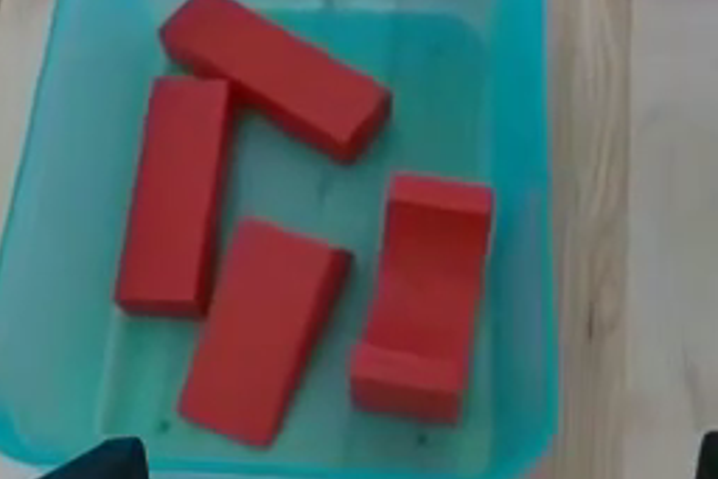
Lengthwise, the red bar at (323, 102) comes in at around 77 mm.
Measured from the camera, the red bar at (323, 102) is 278 mm away.
